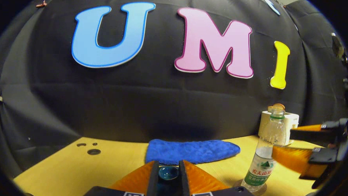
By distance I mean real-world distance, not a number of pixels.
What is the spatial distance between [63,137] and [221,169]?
27.07 inches

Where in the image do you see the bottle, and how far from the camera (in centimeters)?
(264,156), 16.3 centimeters

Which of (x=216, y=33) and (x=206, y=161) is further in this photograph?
(x=216, y=33)

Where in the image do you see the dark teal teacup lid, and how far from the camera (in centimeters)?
[168,175], 11.2 centimeters

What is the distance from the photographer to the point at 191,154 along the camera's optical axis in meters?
0.391

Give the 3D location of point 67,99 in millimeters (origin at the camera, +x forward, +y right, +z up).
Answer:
(366, -423, 1)

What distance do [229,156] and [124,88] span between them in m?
0.468

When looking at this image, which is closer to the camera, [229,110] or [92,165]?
[92,165]

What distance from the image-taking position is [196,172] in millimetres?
107

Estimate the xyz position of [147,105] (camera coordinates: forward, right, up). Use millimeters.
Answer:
(434, -93, -31)

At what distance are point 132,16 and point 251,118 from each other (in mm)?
728

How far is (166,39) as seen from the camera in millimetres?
388

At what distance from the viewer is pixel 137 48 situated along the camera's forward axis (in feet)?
1.217

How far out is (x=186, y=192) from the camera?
0.069 metres

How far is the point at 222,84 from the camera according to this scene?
46.1 cm

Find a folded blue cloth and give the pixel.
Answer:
(191, 151)

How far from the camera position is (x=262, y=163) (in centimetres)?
16.0

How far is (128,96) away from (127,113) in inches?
2.96

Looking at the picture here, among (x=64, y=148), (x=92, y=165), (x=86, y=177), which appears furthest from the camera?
(x=64, y=148)

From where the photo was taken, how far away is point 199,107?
46.6 cm

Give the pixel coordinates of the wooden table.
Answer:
[71,172]
